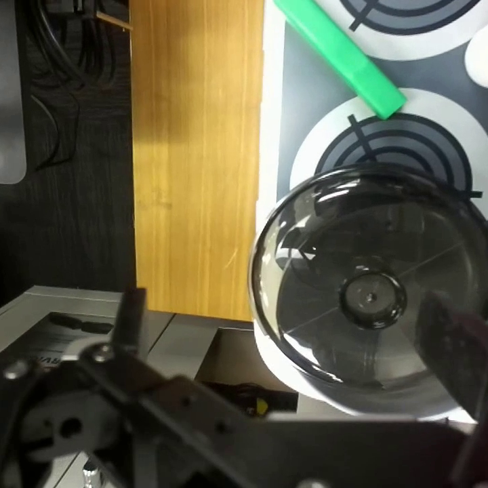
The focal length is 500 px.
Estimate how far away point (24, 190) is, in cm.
132.3
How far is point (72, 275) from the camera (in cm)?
137.2
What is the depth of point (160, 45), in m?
0.809
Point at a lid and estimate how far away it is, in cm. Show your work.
Pixel: (374, 238)
Edges: (282, 351), (462, 195)
Apparent size = sqrt((462 - 282)**2 + (351 - 195)**2) = 238 px
True size ~ 11.7 cm
Distance from the camera = focal length * true size / apparent size = 500 * 11.7 / 238 = 24.6 cm
